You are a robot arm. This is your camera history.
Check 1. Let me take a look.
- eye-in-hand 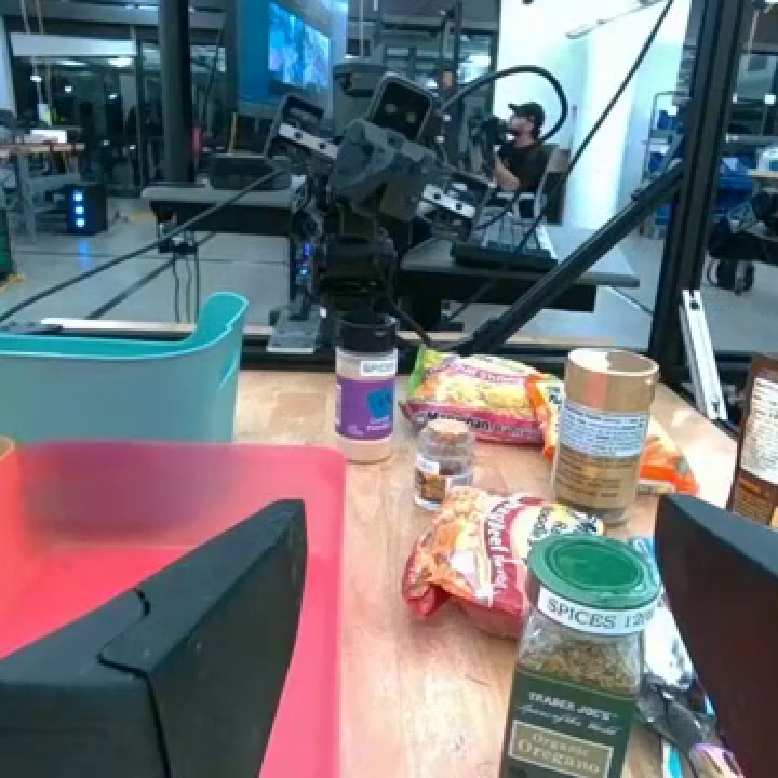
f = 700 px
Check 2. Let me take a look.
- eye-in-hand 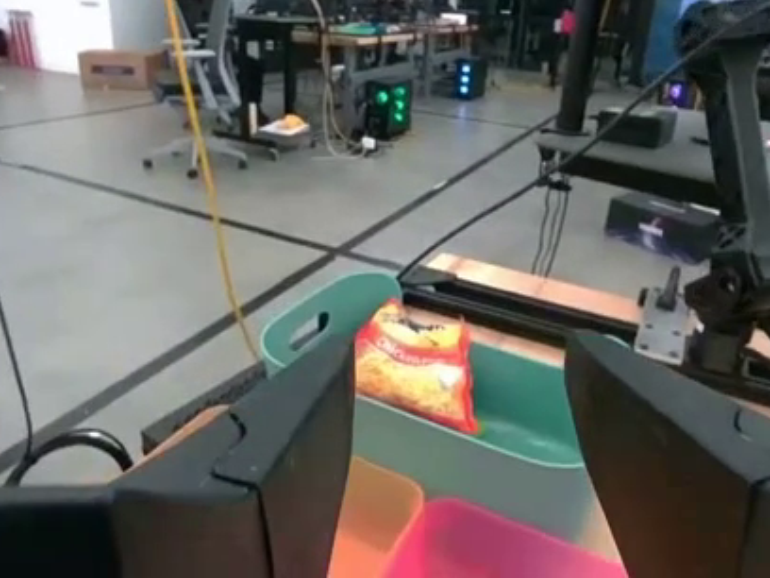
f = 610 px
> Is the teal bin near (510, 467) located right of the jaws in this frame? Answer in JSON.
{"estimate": true}
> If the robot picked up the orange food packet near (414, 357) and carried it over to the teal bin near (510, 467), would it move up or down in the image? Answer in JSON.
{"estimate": "down"}
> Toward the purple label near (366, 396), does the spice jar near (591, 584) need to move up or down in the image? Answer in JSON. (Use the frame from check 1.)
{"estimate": "up"}
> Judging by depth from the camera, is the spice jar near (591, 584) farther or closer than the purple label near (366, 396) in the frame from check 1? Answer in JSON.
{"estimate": "closer"}
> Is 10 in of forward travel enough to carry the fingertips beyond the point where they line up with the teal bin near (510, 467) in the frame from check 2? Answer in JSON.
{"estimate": true}
